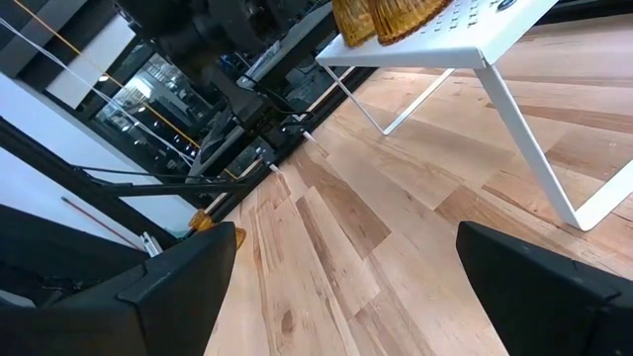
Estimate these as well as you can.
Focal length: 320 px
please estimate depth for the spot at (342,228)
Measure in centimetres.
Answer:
approximately 40.7 centimetres
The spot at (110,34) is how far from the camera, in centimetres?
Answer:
approximately 299.1 centimetres
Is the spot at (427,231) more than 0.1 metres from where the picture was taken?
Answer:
yes
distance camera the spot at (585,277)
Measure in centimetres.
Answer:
approximately 6.7 centimetres
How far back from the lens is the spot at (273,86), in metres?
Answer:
approximately 1.066 metres
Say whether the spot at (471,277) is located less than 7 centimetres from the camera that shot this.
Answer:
no
